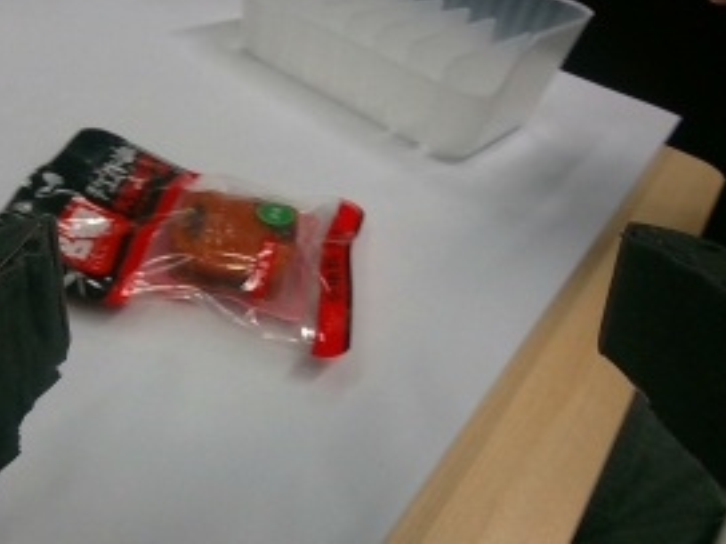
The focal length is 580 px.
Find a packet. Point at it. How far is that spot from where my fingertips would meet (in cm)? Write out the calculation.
Where the fingertips would meet: at (329, 262), depth ≈ 11.4 cm
Packet: at (180, 233), depth ≈ 25.3 cm
Forward = object depth − fingertip depth = 25.3 − 11.4 = 13.9 cm
Right of the fingertips ≈ -5.3 cm
Down from the fingertips ≈ -0.4 cm
Total distance = √(forward² + right² + down²) = √(13.9² + (-5.3)² + (-0.4)²) = 14.9 cm
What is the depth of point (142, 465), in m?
0.190
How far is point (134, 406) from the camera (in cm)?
20.7
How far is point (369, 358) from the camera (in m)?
0.242
